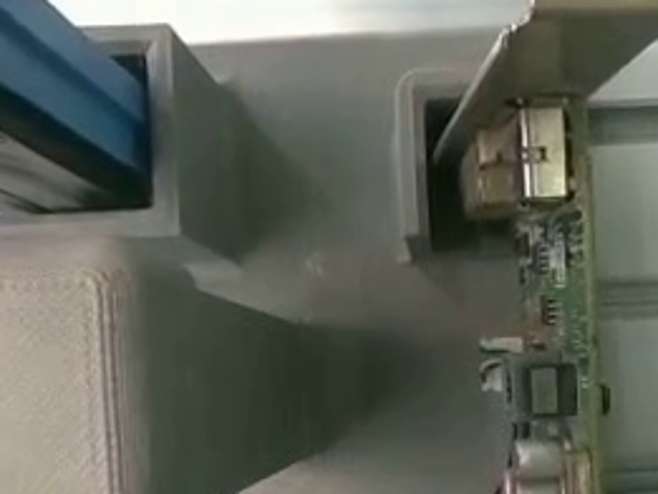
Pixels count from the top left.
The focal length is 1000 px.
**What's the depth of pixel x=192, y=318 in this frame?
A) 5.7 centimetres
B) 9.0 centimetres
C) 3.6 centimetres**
B

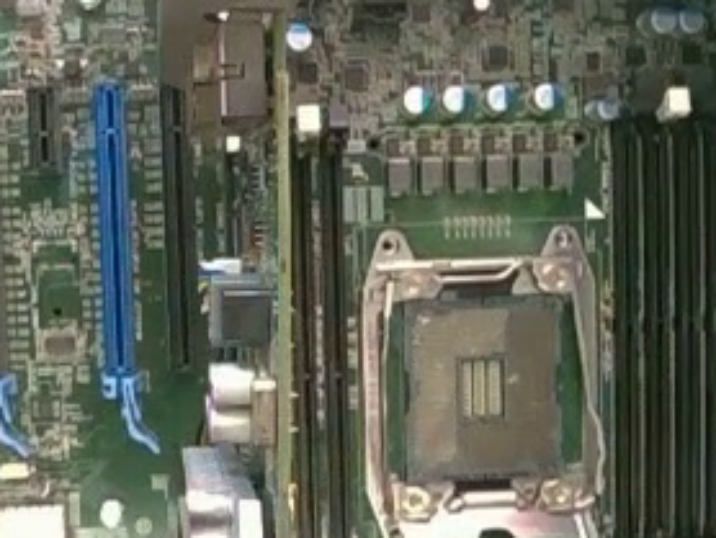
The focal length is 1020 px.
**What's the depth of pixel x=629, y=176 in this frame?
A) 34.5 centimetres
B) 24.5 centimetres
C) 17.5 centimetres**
A

